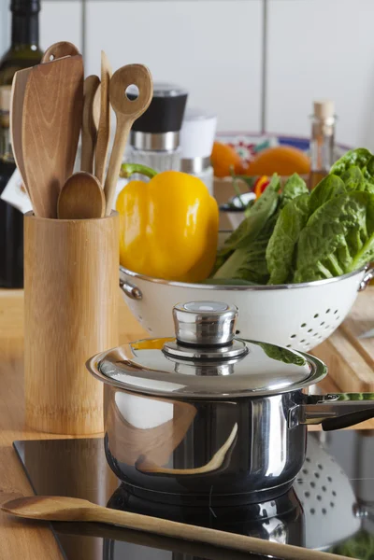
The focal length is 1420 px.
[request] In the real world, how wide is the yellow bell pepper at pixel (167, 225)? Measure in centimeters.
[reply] The yellow bell pepper at pixel (167, 225): about 10 cm.
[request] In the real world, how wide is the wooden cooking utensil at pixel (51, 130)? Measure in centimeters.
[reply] The wooden cooking utensil at pixel (51, 130): about 5 cm.
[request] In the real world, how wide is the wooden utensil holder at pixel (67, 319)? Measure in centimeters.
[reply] The wooden utensil holder at pixel (67, 319): about 8 cm.
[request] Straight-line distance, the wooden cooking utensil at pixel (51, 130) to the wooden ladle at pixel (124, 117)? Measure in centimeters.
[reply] 6 cm or so.
